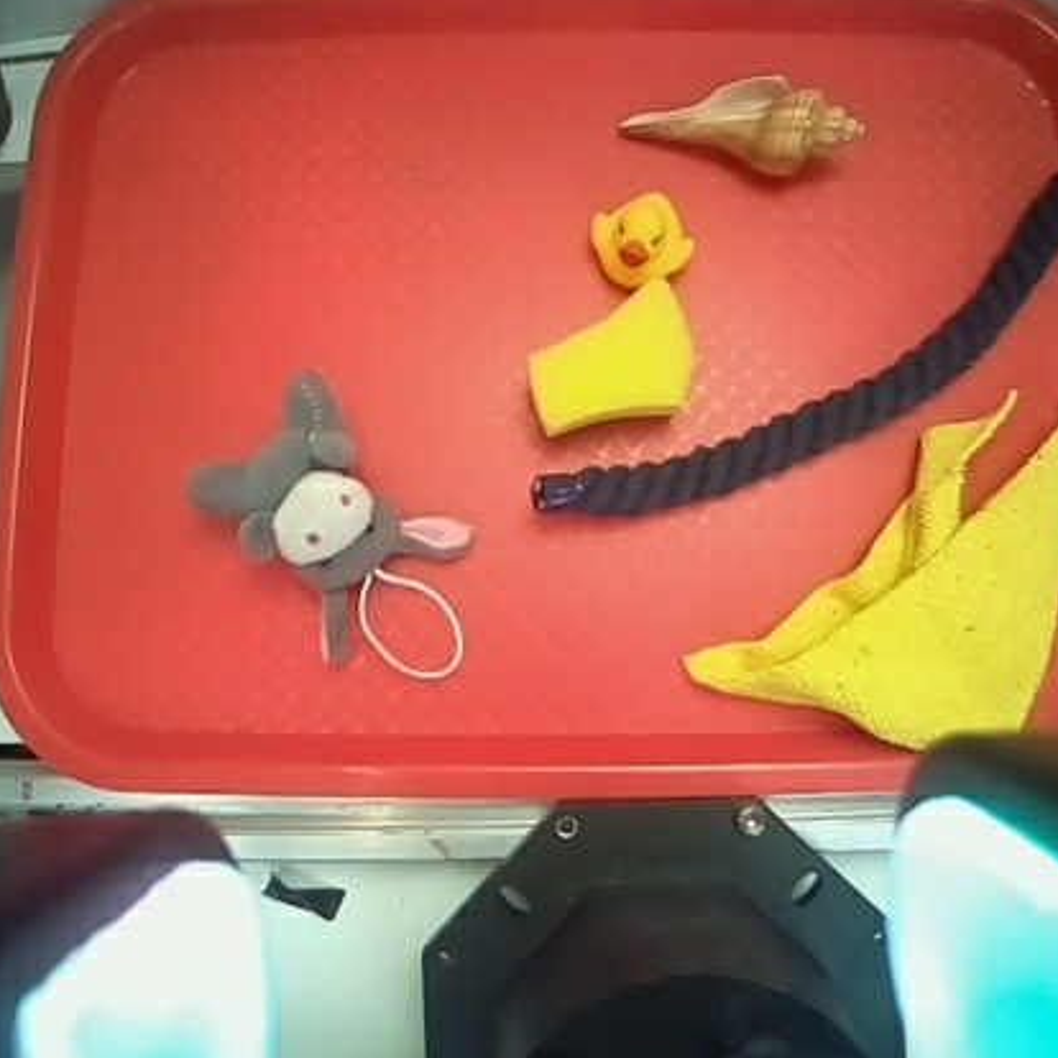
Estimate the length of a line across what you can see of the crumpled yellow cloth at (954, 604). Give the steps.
True size ≈ 7.6 cm
Endpoints: (882, 528), (1036, 692)
Size in the image = sqrt((1036 - 882)^2 + (692 - 528)^2) = 225 px
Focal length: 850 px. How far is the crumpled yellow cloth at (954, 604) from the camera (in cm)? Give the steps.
Distance from the camera = focal length * true size / size in the image = 850 * 7.6 / 225 = 28.7 cm
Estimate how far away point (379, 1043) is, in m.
0.285
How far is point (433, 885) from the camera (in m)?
0.290
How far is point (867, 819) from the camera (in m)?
0.290
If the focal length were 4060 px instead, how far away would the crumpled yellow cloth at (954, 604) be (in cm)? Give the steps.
Distance from the camera = focal length * true size / size in the image = 4060 * 7.6 / 225 = 137.1 cm
